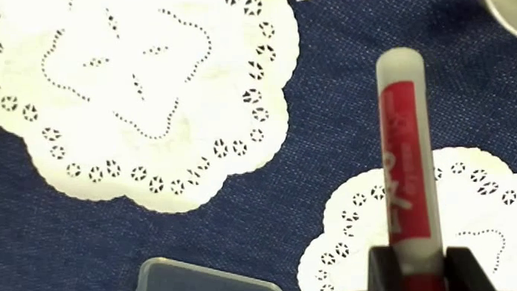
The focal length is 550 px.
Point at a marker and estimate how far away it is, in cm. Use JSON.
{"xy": [413, 220], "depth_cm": 17.5}
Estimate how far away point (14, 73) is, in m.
0.392
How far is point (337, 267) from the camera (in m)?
0.480
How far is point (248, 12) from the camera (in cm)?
36.3
